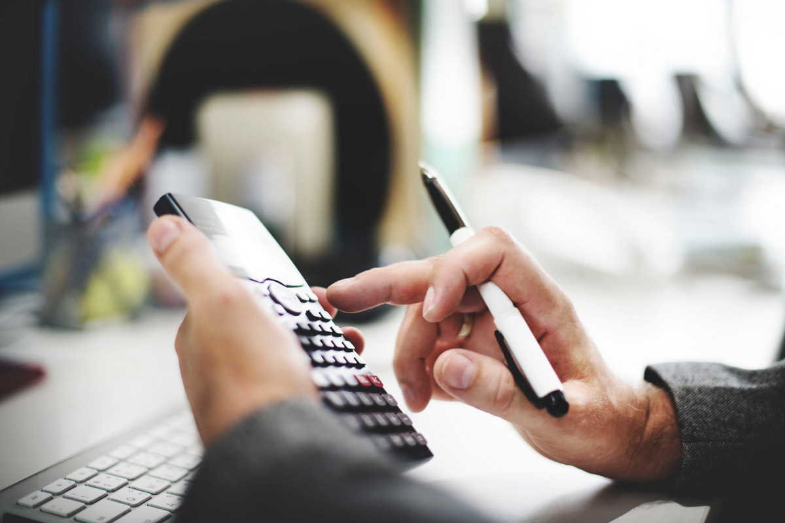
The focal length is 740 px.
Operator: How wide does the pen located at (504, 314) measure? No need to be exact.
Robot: 1 centimeter or so.
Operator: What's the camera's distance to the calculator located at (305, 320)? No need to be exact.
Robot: Close to 34 centimeters.
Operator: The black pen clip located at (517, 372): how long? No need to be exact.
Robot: I'd put the black pen clip located at (517, 372) at 4 centimeters.
